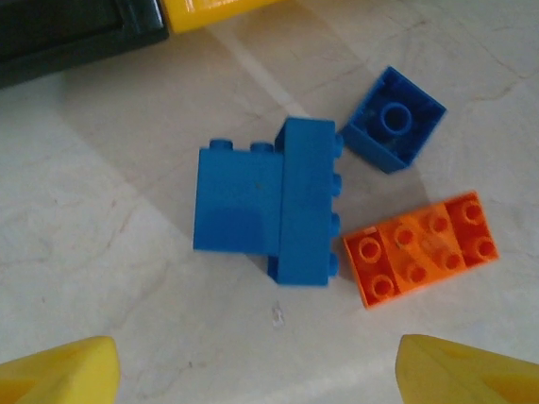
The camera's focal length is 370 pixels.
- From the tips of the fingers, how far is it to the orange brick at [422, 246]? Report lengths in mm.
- Roughly 97 millimetres
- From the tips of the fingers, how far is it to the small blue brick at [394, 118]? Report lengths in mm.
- Roughly 119 millimetres
